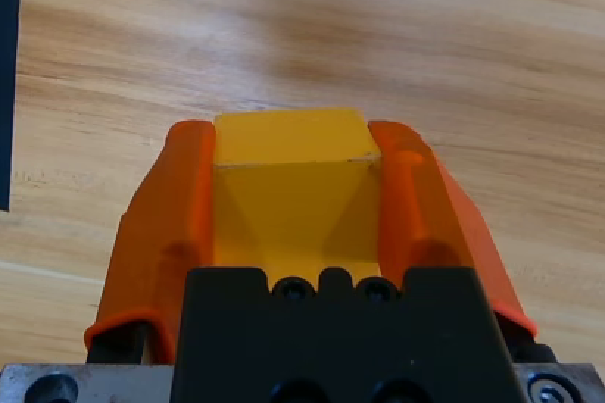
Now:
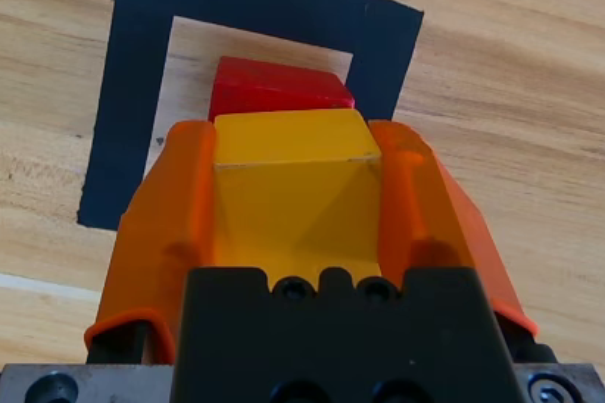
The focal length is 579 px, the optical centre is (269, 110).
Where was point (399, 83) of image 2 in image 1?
[14, 51]
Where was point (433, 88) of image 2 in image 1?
[42, 55]
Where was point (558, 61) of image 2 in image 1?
[143, 27]
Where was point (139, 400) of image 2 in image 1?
on the gripper
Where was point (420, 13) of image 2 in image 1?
out of view
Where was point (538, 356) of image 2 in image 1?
on the gripper
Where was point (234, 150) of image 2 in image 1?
moved
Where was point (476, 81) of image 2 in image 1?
[76, 48]
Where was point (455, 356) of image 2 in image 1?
on the gripper
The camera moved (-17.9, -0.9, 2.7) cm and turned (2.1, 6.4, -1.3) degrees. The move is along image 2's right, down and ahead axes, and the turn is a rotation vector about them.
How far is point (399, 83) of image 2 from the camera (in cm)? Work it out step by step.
Match in image 1: (14, 51)
Lens distortion: small
Without the rotation = (14, 51) rotated by (-2.1, -6.4, 1.3) degrees = (-65, 63)
Shift in x = -65 - 399 = -464 px
Pixels from centre = -65 - 269 = -334 px
Depth = (focal length * move right - pixels from centre * move ahead) / shift = (579 * (-17.9) - (-334) * 2.7) / (-464) = (-10364.1 - (-901.8)) / (-464) = -9462.3 / (-464) = 20.4 cm
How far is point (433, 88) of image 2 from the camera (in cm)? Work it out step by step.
Match in image 1: (42, 55)
Lens distortion: small
Without the rotation = (42, 55) rotated by (-2.1, -6.4, 1.3) degrees = (-34, 68)
Shift in x = -34 - 433 = -467 px
Pixels from centre = -34 - 269 = -303 px
Depth = (focal length * move right - pixels from centre * move ahead) / shift = (579 * (-17.9) - (-303) * 2.7) / (-467) = (-10364.1 - (-818.1)) / (-467) = -9546 / (-467) = 20.4 cm
